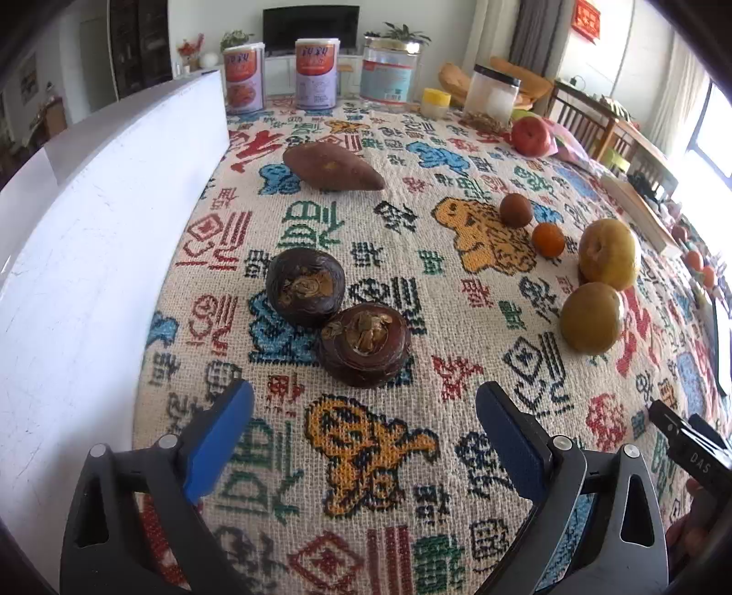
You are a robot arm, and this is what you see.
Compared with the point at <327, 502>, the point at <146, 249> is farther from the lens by 0.031 metres.
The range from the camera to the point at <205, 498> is 0.090 metres.
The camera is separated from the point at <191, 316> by 0.143 metres.
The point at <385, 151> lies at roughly 0.273 metres from the camera.
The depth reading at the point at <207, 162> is 0.211 metres.
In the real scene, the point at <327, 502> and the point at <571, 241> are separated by 0.291 metres, point to point.
